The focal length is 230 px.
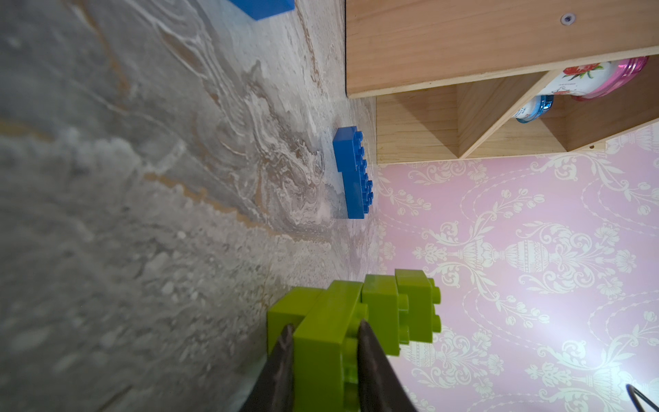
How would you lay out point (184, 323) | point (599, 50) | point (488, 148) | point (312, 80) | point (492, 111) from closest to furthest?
point (184, 323) → point (312, 80) → point (599, 50) → point (492, 111) → point (488, 148)

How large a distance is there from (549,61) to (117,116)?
1.046ft

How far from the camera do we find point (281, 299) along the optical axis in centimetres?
11.9

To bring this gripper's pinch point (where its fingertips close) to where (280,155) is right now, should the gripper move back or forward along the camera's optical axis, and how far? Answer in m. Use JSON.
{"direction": "forward", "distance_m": 0.028}

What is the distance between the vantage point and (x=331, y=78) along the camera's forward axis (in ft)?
0.718

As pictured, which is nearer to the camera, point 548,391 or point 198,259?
point 198,259

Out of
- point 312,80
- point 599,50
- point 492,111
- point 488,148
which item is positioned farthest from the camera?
point 488,148

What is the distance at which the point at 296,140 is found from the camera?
14.3 cm

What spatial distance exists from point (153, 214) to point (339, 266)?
7.70 inches

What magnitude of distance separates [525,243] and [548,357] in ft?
0.901

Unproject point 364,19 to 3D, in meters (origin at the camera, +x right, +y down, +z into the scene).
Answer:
(0.044, -0.200, 0.271)

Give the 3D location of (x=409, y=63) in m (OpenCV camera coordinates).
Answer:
(0.090, -0.142, 0.252)

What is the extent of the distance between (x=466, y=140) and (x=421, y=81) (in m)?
0.334

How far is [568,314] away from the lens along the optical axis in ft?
1.918

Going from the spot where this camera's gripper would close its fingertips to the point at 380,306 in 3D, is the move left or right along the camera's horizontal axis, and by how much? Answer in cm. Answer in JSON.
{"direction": "right", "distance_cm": 2.8}

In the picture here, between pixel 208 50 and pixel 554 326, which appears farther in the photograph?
pixel 554 326

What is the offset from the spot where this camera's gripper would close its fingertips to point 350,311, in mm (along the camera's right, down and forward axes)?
(10, -5, 6)

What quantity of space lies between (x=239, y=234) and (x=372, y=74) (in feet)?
0.804

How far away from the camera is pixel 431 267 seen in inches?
27.07

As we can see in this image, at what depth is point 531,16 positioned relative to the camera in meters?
0.220

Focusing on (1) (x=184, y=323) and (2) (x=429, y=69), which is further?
(2) (x=429, y=69)

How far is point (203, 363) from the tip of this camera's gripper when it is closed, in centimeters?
4.5

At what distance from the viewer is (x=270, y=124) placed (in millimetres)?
113

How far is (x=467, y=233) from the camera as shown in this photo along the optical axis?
0.662 meters

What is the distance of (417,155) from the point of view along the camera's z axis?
612 millimetres

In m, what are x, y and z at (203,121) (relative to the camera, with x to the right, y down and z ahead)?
(-0.040, -0.024, 0.074)

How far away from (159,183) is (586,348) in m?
0.922
